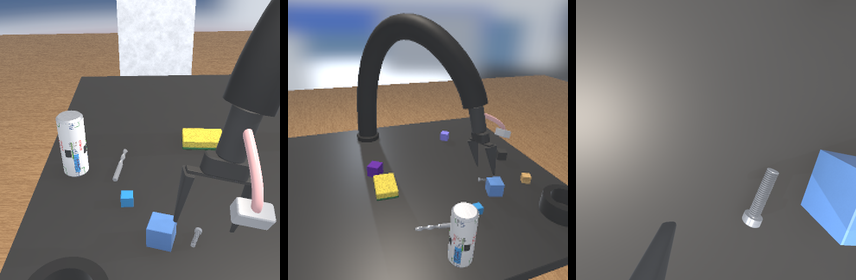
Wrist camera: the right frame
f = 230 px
Query: What's the distance to the surface at x=610, y=208 from the camera position?
Result: 0.131 m or so.
Query: What is the direct line distance between the surface at x=726, y=210 and the bolt at x=760, y=200?
Result: approx 0.024 m
Query: I'd like the distance from the camera to the bolt at x=760, y=200.
Result: 0.138 m or so.
Query: How far off is the surface at x=734, y=157 from whoever took this picture?
Result: 0.136 m or so.
Query: What is the distance between the surface at x=610, y=208 and the surface at x=668, y=63, measured point to point?
Result: Best guess: 0.086 m.
